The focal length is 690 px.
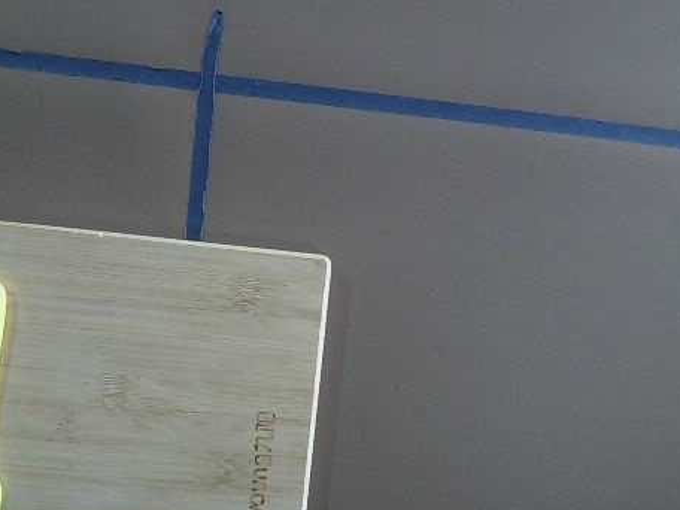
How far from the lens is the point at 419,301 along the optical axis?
0.388 metres

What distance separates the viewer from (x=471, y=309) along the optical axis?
39.0 cm

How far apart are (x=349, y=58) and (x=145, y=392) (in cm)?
21.2

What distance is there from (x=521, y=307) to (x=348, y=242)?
0.105 m

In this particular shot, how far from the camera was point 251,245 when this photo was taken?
381 millimetres

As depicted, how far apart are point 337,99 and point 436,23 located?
6.9 cm

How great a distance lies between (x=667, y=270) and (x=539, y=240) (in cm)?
7.7

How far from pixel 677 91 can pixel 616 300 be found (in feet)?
0.404

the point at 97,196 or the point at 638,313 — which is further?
the point at 638,313

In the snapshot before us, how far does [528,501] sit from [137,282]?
251mm

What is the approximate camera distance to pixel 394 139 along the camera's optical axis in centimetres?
38.8

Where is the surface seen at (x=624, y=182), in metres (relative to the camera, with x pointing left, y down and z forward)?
(-0.161, -0.041, 0.397)

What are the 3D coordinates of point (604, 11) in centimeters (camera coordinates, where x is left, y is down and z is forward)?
(-14.8, -13.6, 39.7)

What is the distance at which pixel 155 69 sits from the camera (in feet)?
1.237

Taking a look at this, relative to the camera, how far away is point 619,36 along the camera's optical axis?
0.398 metres

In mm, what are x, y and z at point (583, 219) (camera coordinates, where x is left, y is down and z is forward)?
(-138, -20, 395)

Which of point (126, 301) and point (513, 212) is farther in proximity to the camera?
point (513, 212)

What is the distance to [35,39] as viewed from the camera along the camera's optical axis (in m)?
0.371

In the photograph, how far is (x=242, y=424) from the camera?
1.211 ft

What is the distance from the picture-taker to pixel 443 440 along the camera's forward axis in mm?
388
